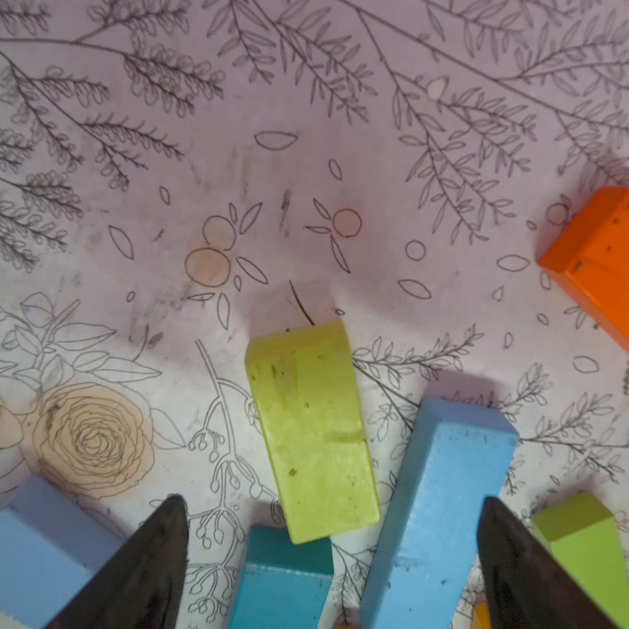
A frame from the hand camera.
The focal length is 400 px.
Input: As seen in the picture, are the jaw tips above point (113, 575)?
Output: yes
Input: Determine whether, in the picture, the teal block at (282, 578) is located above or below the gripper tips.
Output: below
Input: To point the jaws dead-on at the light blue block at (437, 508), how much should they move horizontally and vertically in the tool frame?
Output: right 32 millimetres, down 30 millimetres
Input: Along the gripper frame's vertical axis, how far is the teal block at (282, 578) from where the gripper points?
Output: down 48 millimetres
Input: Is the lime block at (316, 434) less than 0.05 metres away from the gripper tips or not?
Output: yes
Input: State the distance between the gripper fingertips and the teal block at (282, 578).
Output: 53 millimetres
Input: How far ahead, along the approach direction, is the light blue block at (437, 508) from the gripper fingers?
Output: 22 millimetres
